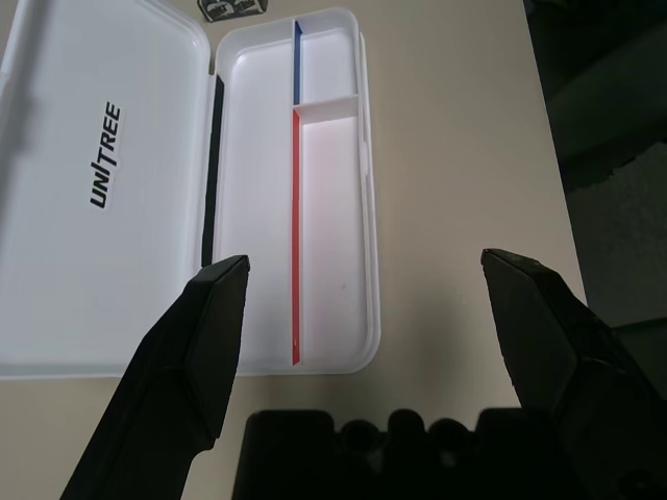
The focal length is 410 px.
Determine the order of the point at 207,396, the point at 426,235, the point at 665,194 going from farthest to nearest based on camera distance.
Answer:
the point at 665,194 > the point at 426,235 > the point at 207,396

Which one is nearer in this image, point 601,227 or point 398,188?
point 398,188

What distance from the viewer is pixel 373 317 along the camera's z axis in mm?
186

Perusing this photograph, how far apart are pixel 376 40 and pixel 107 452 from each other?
0.792ft

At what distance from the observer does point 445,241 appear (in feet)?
0.642

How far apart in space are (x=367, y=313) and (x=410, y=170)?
0.252 feet

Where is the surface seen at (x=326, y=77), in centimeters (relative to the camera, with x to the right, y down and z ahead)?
(-0.4, -9.9, 23.3)

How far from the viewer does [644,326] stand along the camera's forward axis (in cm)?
32.1

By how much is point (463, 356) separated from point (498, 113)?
4.95 inches

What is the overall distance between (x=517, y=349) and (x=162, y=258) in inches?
6.21

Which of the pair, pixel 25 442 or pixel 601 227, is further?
pixel 601 227

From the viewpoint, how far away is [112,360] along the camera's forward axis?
0.548 feet

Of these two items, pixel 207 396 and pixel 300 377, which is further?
pixel 300 377

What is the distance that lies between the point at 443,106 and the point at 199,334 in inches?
7.26

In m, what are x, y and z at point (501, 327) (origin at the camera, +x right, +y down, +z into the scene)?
(0.044, 0.020, 0.107)

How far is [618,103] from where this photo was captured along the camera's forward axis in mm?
344

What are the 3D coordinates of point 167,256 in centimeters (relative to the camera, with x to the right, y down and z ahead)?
(-7.9, 0.2, 19.5)

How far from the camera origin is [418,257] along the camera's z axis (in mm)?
196

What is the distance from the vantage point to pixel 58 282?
0.525ft

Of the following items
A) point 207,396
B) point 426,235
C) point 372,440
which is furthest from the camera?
point 426,235

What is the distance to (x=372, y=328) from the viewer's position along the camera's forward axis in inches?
7.24

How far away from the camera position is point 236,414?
0.609 ft
